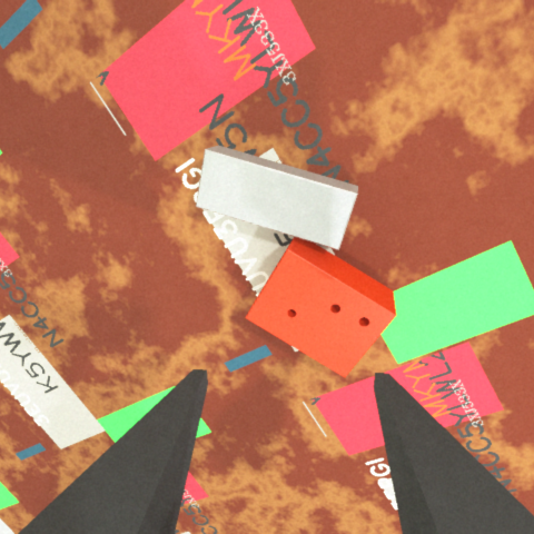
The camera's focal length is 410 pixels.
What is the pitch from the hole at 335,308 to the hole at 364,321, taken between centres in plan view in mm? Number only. 17
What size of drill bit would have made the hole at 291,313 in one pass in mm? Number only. 5
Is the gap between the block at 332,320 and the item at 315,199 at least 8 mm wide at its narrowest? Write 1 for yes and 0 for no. 0
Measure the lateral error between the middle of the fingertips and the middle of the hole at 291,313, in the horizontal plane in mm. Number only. 10
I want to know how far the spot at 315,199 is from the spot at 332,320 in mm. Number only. 66
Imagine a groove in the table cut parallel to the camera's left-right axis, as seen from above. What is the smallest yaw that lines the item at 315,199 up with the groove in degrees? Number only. 13
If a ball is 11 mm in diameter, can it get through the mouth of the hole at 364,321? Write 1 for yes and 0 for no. 0
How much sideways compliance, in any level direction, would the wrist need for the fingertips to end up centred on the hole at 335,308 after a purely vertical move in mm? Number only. 14
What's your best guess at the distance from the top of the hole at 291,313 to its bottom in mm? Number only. 6
